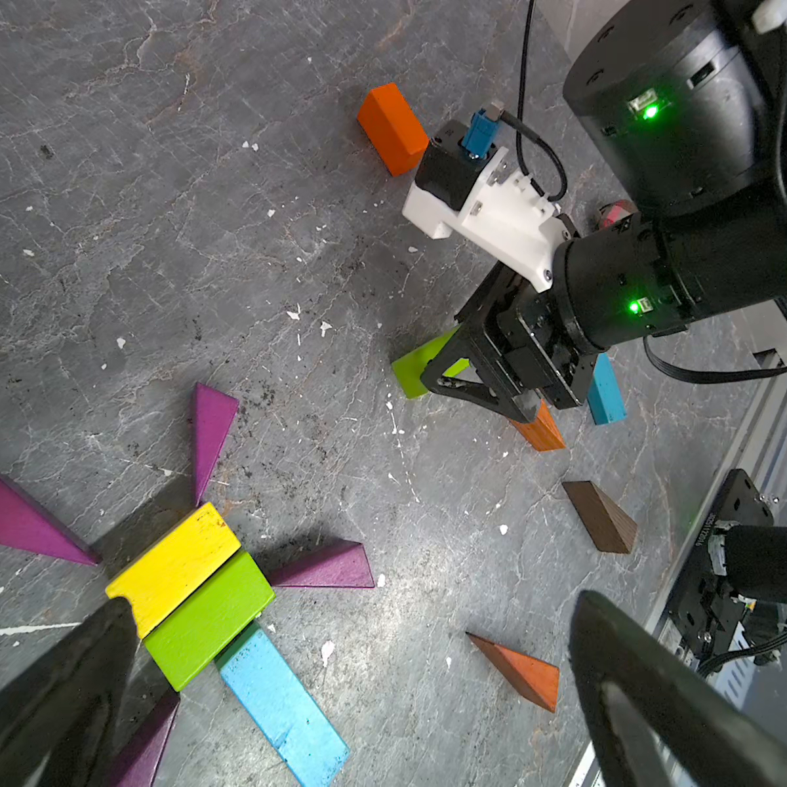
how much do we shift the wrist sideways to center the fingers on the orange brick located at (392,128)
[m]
Best guess: 0.033 meters to the right.
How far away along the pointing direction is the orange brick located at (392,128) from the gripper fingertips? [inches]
Still 13.4 inches.
